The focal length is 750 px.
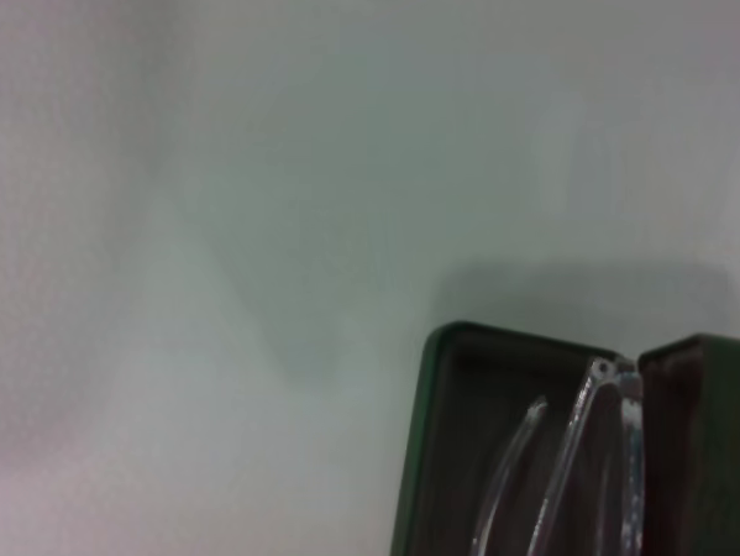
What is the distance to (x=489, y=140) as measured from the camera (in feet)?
0.88

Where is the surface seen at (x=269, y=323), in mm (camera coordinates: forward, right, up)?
(239, -32, -14)

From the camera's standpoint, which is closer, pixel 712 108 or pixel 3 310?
pixel 3 310

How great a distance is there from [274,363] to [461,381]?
59 millimetres

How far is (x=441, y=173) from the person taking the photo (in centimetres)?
26.1

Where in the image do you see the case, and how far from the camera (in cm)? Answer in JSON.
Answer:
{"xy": [433, 471], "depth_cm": 23.0}

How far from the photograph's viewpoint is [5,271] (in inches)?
8.74

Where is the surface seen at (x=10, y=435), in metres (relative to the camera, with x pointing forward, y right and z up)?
(0.215, -0.102, -0.045)

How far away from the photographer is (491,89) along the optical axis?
0.884 feet

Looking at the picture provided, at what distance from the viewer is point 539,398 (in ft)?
0.78

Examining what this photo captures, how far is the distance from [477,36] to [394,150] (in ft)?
0.18

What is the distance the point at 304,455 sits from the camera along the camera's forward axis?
0.770 ft

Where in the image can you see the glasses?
(591, 471)

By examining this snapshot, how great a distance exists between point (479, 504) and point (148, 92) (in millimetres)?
166

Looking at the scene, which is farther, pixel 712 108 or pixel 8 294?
pixel 712 108

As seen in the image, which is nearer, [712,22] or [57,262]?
[57,262]

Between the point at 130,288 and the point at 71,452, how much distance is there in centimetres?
5.0

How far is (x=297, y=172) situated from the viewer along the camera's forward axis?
248 millimetres

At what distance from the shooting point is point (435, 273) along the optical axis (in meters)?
0.25
